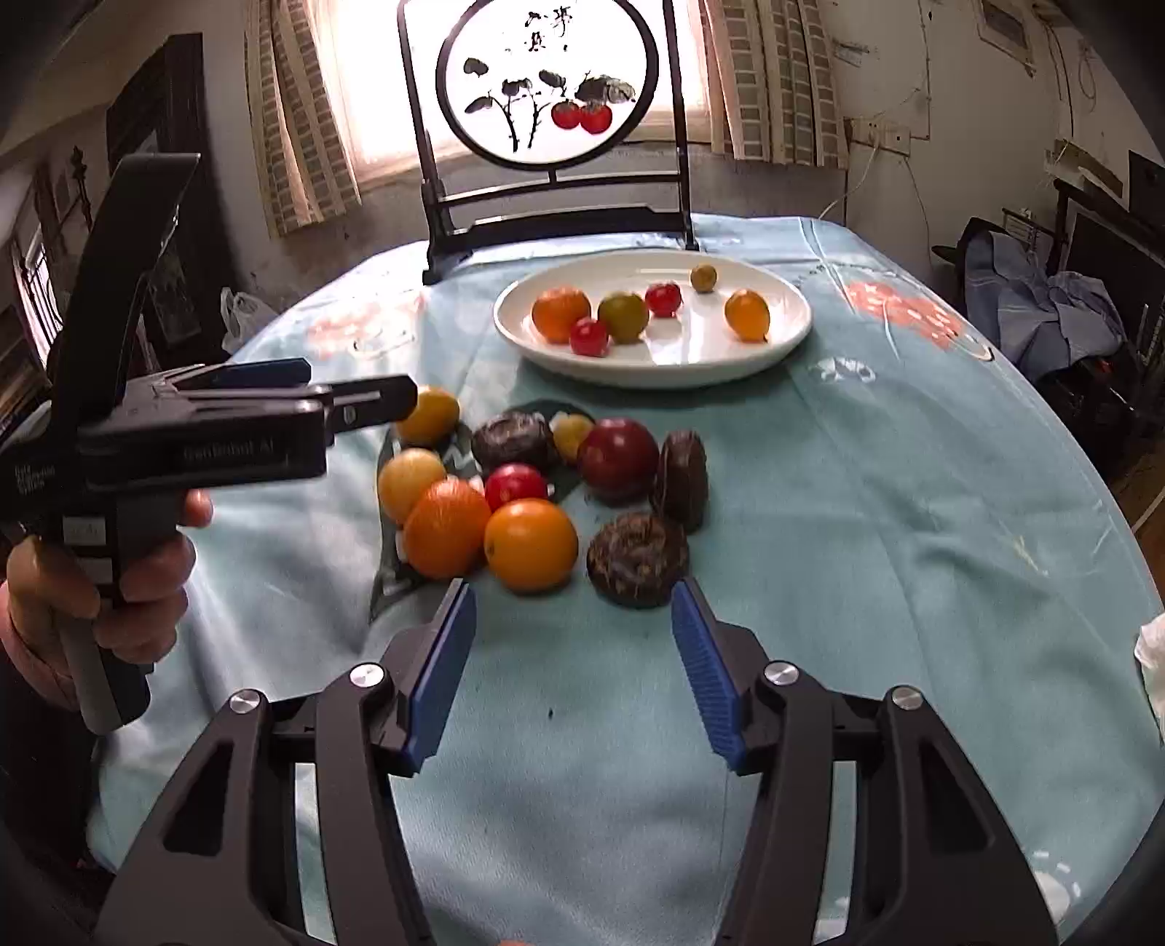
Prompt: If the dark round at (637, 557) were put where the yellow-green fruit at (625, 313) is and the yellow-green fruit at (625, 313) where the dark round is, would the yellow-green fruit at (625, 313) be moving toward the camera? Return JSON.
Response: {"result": "yes"}

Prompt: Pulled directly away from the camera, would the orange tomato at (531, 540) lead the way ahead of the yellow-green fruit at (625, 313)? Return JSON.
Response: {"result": "no"}

